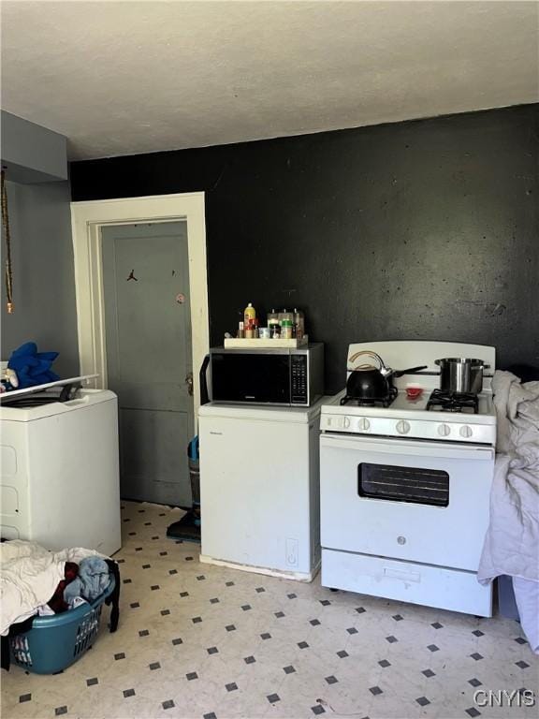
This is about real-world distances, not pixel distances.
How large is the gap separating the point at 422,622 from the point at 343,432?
882 mm

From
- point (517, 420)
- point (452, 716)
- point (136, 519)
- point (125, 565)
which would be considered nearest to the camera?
point (452, 716)

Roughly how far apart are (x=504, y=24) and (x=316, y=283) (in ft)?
5.10

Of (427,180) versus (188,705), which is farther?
(427,180)

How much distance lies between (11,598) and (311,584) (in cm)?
139

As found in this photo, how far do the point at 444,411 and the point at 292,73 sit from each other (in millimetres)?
1508

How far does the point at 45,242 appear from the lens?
3404 millimetres

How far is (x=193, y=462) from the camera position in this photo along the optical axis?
3.39 meters

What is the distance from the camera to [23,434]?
250cm

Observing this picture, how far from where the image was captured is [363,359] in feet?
10.1

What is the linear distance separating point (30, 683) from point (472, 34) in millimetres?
2798

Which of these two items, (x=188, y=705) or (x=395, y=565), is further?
(x=395, y=565)

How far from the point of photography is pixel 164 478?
12.6ft

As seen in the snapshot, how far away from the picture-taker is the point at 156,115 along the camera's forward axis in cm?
275

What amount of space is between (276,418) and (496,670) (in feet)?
4.48

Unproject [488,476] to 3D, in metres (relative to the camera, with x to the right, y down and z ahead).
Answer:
(0.89, 0.48, 2.34)

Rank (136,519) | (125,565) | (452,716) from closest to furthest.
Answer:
(452,716) < (125,565) < (136,519)

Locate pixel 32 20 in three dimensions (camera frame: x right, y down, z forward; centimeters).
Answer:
(-74, -105, 179)

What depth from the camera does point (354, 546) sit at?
2.61 meters

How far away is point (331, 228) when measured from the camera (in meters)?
3.14

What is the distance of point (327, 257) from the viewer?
10.4 ft

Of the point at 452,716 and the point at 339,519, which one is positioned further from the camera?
the point at 339,519

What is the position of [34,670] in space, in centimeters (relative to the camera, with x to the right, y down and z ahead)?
(-88, 116, 215)
